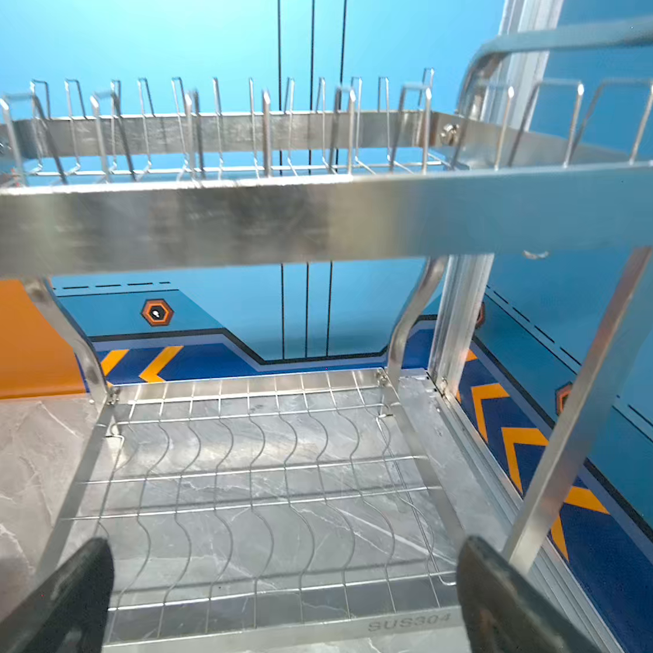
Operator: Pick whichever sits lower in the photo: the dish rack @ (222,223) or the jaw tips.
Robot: In the photo, the jaw tips appear lower than the dish rack @ (222,223).
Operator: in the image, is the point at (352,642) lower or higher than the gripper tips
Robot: In the image, the point at (352,642) appears lower than the gripper tips.
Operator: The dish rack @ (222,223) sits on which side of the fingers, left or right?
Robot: Left, I think.
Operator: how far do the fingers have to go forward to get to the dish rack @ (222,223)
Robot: That'd be 8.7 centimeters.
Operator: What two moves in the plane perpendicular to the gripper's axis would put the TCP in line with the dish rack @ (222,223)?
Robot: You'd move 2.5 centimeters left and 5.7 centimeters up.
